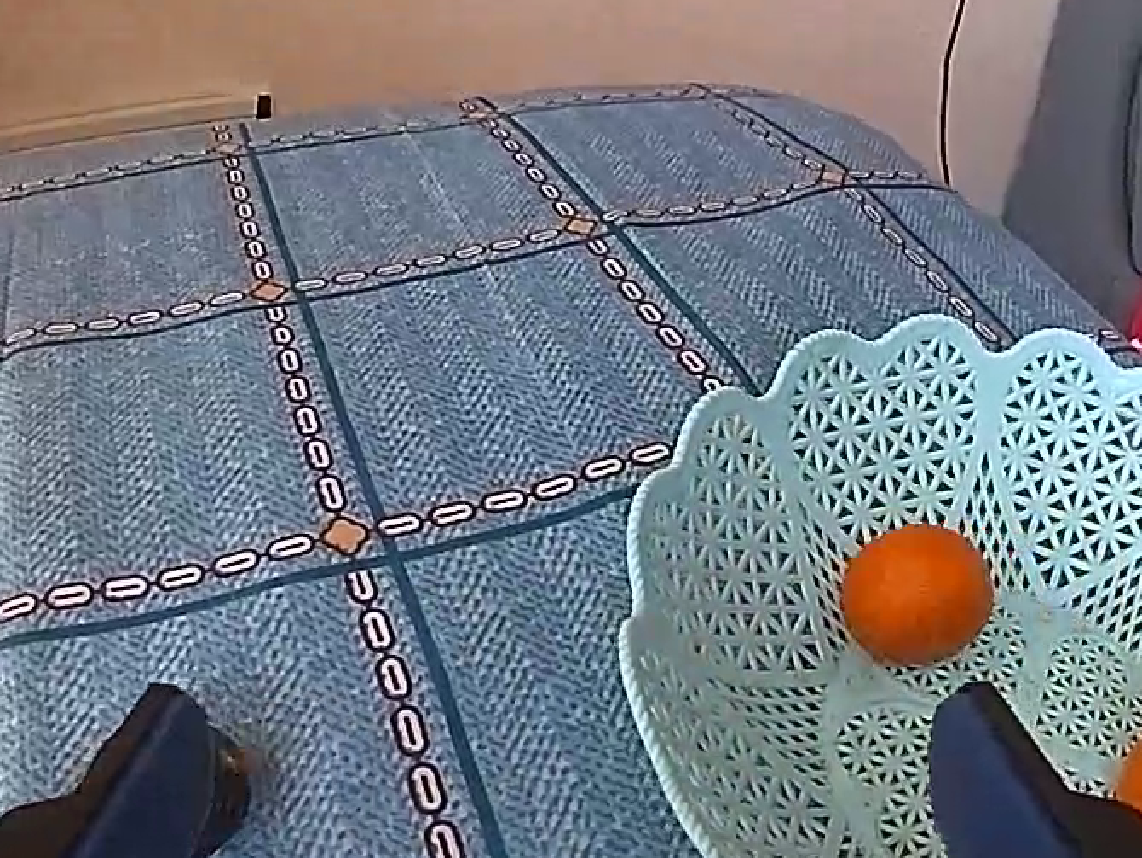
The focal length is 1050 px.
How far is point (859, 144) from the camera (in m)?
0.500
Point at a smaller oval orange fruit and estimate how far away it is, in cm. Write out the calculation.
Position in the image: (917, 584)
Opposite edges: (863, 647), (969, 541)
Size in the image = √((969 − 863)² + (647 − 541)²) = 150 px
Real size ≈ 3.8 cm
Depth = focal length × real size ÷ size in the image = 1050 × 3.8 ÷ 150 = 26.6 cm
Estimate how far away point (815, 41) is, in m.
1.288
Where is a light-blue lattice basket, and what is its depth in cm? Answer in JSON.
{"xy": [1127, 529], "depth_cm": 28.1}
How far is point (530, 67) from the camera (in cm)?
118.7
